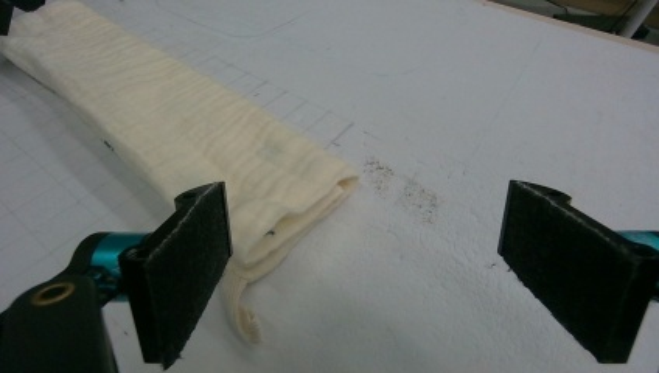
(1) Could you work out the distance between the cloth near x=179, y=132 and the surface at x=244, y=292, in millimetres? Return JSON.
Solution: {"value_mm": 98}
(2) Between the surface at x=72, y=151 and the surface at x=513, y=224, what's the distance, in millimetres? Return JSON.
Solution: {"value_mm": 232}
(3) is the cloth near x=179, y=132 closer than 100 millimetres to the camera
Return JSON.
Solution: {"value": false}
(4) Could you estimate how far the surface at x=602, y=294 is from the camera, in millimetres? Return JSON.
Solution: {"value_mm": 67}
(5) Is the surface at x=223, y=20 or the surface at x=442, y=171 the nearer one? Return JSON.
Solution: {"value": "surface at x=442, y=171"}
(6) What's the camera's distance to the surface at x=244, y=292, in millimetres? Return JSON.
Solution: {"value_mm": 148}
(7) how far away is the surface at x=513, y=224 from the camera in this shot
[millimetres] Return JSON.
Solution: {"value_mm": 95}
